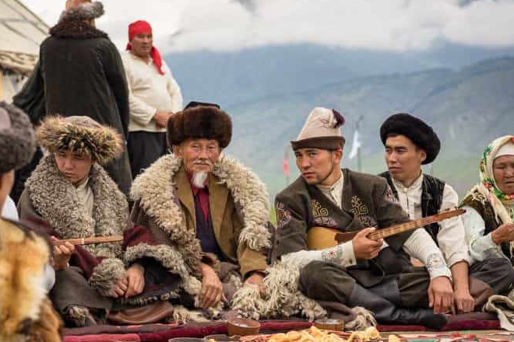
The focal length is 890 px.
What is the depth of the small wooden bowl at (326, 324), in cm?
442.2
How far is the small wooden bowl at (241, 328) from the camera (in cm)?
445.7
